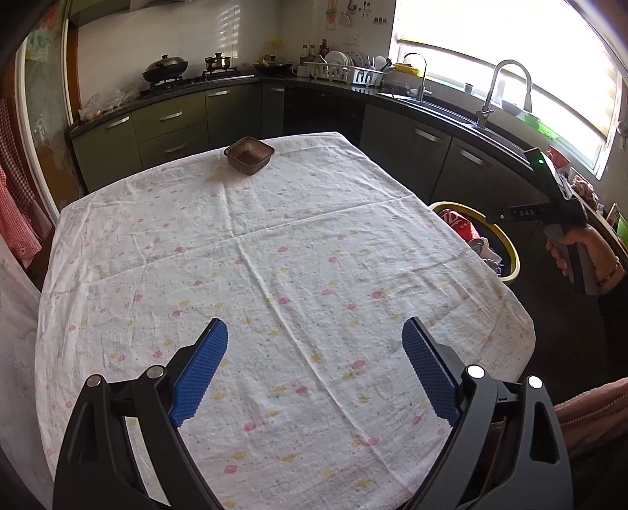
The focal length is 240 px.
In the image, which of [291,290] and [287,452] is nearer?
[287,452]

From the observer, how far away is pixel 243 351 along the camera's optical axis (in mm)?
180

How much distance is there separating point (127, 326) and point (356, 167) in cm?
42.4

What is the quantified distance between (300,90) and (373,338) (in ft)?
4.32

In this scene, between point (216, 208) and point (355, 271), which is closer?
point (355, 271)

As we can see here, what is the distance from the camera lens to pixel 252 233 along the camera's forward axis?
0.28 meters

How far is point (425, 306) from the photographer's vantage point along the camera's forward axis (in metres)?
0.22

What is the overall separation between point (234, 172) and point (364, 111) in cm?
77.4

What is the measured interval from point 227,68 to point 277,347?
1854 mm

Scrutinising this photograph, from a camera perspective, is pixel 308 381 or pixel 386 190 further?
pixel 386 190

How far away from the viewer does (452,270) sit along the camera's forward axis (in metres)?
0.26

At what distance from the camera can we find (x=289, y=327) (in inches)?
7.81

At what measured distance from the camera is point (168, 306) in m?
0.20

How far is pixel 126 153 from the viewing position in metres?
1.00

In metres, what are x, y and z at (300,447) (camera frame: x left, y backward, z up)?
(0.007, -0.131, -0.132)

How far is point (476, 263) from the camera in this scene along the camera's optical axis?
0.27m

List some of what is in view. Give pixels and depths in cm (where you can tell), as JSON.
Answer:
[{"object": "white flowered cloth", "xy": [275, 275], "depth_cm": 23.7}, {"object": "can", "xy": [459, 226], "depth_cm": 41.3}, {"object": "tap", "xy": [494, 83]}, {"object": "brown square tray", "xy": [248, 155], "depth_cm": 37.4}]

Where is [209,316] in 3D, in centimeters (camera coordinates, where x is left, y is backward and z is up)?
(9.1, -19.8, -5.1)
